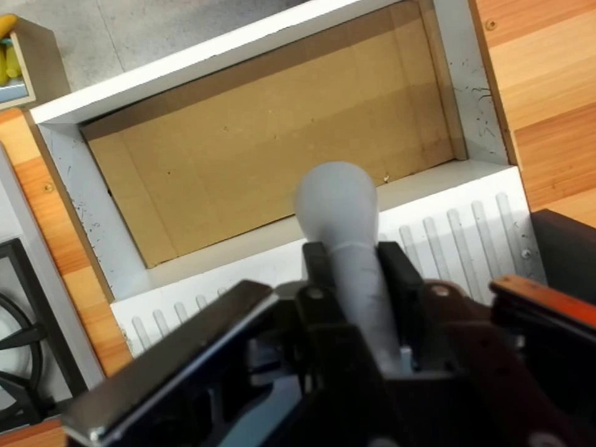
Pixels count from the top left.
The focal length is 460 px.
<question>Which has the lower depth value, the point at <537, 158> or the point at <404, 113>?</question>
<answer>That's the point at <537, 158>.</answer>
<question>How far does the camera sit from the point at <511, 232>?</question>
<answer>Around 0.336m.</answer>
<question>When you look at this photo, can you tell me which of the two, the point at <56, 405> or the point at <357, 144>, is positioned farther away from the camera that took it?</question>
<answer>The point at <357, 144> is deeper.</answer>
<question>Is the point at <144, 108> nearer than 0.6m to the camera or not? (yes/no)</question>
<answer>yes</answer>
<question>Give me the range from the camera to the point at <325, 35>.</question>
<answer>It's 0.390m away.</answer>
